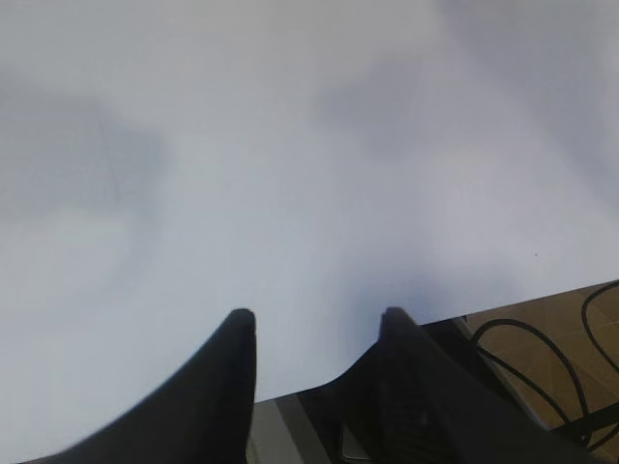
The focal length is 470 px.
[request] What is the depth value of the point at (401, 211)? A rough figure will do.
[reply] approx. 30 cm
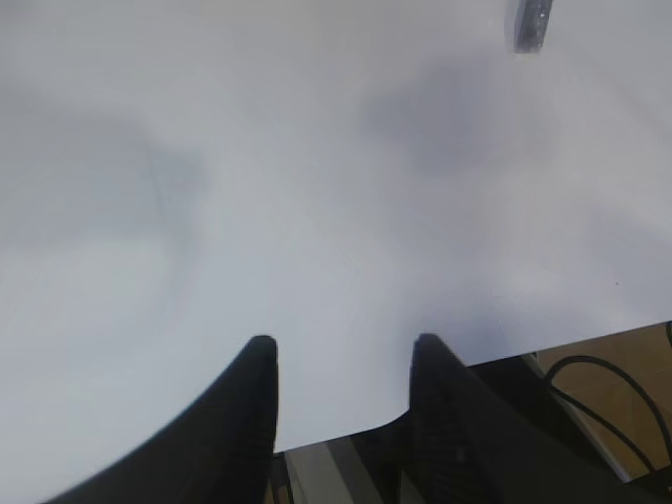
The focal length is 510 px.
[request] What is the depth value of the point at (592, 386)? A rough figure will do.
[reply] approx. 119 cm
